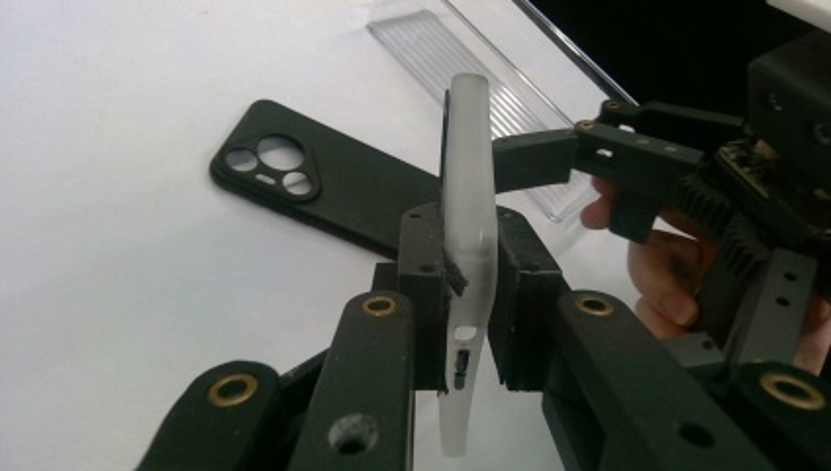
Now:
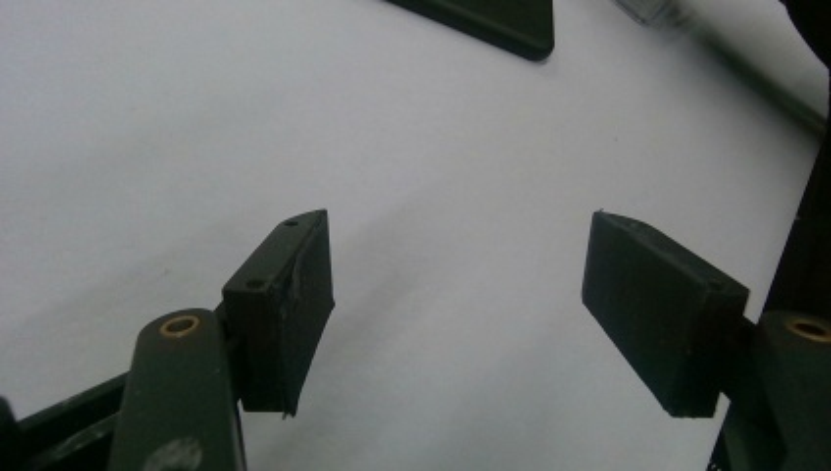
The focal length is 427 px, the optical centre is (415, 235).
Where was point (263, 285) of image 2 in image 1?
on the gripper
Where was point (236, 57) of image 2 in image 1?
[146, 299]
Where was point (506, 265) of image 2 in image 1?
out of view
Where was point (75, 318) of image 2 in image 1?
out of view
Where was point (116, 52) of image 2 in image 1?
[34, 303]
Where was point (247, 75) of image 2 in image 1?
[153, 318]
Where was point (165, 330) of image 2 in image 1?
on the gripper
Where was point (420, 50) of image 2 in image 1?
[326, 273]
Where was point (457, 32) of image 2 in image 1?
[367, 250]
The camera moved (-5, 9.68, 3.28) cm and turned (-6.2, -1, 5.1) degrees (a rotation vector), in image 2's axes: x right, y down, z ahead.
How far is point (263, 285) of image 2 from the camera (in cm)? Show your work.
Same point in image 1: it moves with the camera, so can't triangulate
Depth by eye ~ 7.1 cm
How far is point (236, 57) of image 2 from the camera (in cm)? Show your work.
Same point in image 1: (146, 299)
Lens distortion: small
Without the rotation = (146, 299) rotated by (6.2, 1, -5.1) degrees = (164, 275)
Disparity in y = 275 - 57 = 218 px
Pixels from centre = 275 - 235 = 40 px
Depth = (focal length * move down - pixels from centre * move ahead) / disparity = (427 * 9.68 - 40 * 3.28) / 218 = (4133.36 - 131.2) / 218 = 4002.16 / 218 = 18.4 cm
